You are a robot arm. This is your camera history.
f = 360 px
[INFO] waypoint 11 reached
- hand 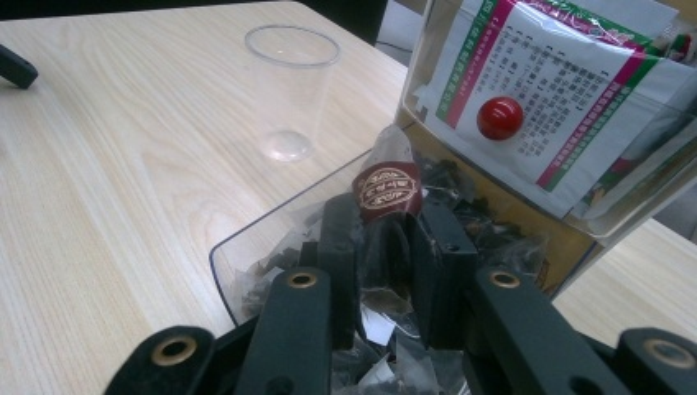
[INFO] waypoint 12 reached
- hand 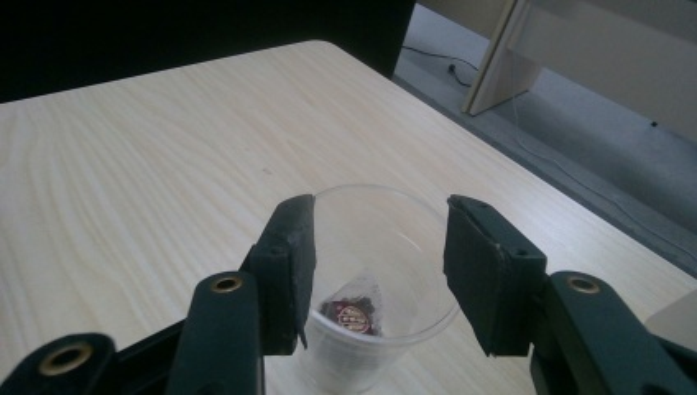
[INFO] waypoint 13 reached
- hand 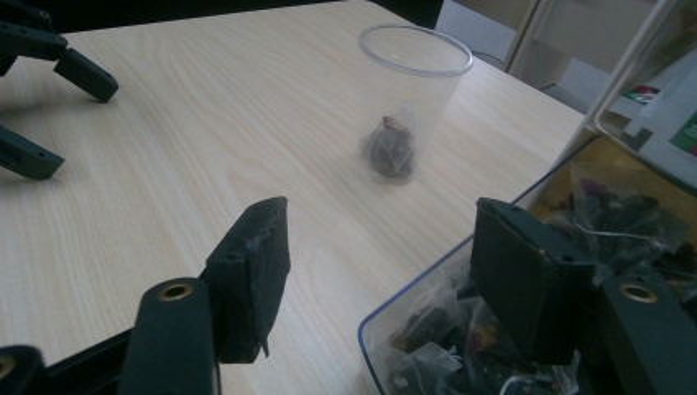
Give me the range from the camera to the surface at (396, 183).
Estimated at 26.7cm.
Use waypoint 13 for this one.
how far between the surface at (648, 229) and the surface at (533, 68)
It comes to 166.1cm.
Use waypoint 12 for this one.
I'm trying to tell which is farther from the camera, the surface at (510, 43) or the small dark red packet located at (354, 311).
The surface at (510, 43) sits farther back.
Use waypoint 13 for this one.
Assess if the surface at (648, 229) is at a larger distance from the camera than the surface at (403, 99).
no
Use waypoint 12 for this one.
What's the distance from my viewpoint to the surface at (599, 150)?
152.9cm from the camera.
